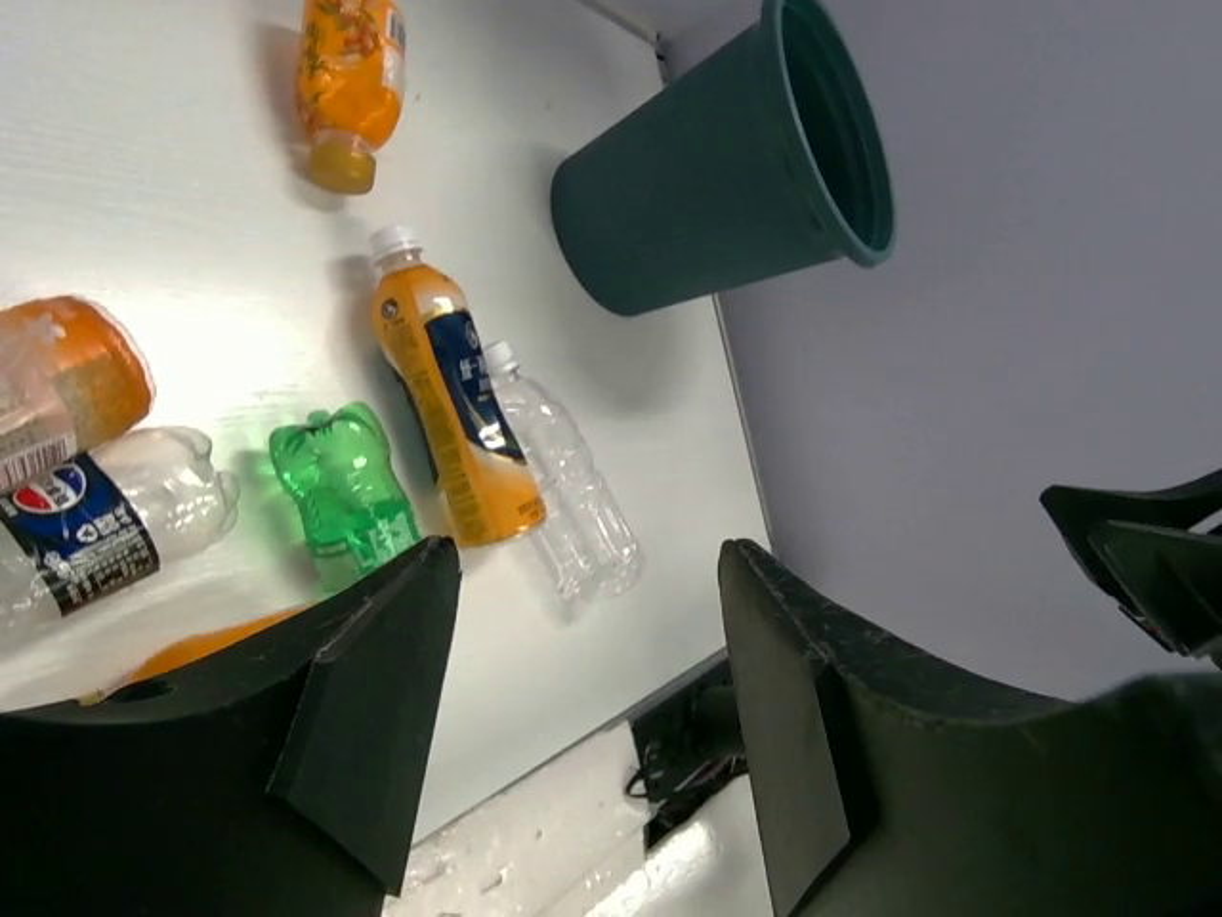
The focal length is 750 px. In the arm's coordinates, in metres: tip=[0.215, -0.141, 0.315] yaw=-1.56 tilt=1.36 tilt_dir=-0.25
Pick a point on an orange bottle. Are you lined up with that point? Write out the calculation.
Orange bottle: at (350, 65)
Where the gripper would land if lowered vertically: (78, 657)
Error right in the image ≈ 0.053 m
Error up in the image ≈ 0.354 m
Image right, in the arm's axes = (cos(yaw), sin(yaw)) = (cos(-1.56), sin(-1.56)) = (0.011, -1.000)
Image up, in the arm's axes = (-sin(yaw), cos(yaw)) = (1.000, 0.011)
Move = error right · image right + error up · image up = 0.053 · (0.011, -1.000) + 0.354 · (1.000, 0.011) = (0.355, -0.049) m
New position = tip + move = (0.215, -0.141) + (0.355, -0.049) = (0.570, -0.190) m
Distance to move = √(0.355² + (-0.049)²) = 0.358 m
Lined up (within 0.02 m)? 0.358 ≥ 0.02, so no
